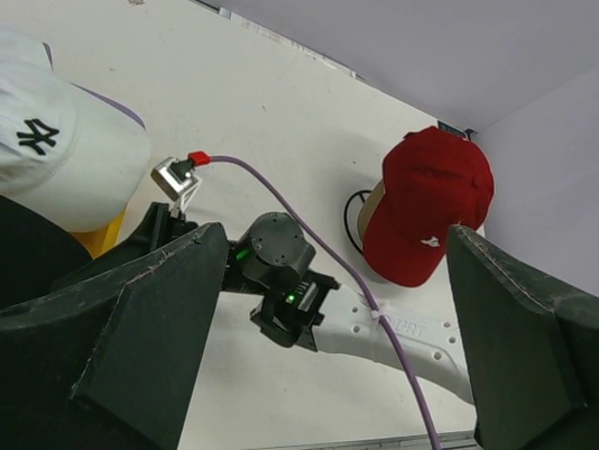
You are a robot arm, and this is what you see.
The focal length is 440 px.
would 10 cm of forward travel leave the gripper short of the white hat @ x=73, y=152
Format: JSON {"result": true}
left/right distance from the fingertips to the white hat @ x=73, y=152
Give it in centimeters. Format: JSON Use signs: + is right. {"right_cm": -29.8}
